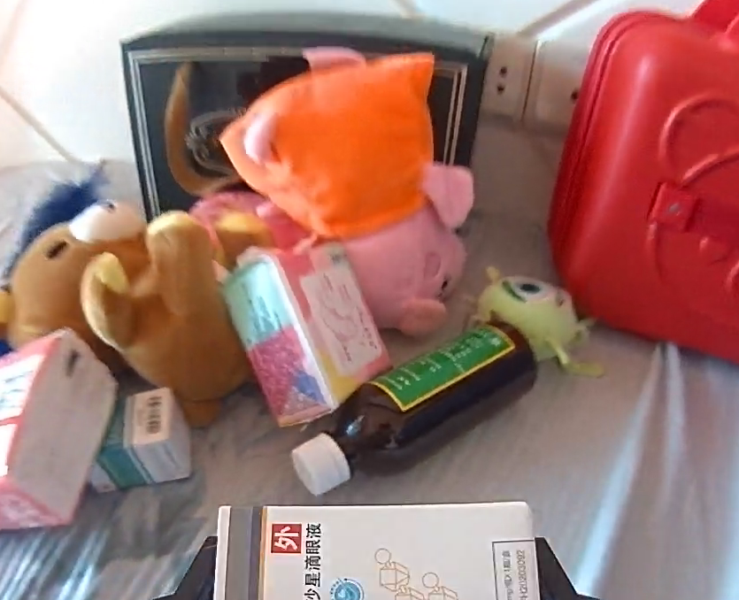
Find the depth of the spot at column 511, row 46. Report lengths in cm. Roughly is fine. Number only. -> 41
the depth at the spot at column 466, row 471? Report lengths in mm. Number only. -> 282
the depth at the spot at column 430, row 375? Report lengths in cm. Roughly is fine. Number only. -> 27
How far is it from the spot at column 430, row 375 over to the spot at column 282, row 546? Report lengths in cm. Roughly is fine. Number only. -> 19
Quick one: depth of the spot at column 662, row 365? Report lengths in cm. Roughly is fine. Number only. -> 35
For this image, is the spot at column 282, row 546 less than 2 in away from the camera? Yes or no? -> no
